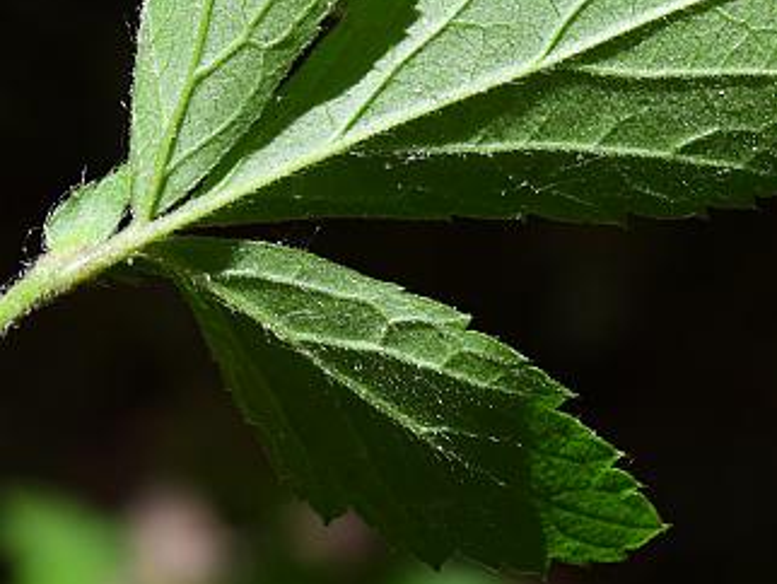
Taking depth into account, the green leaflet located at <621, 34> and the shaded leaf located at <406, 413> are 1.0 inches apart.
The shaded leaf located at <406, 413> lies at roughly 6.4 inches from the camera.
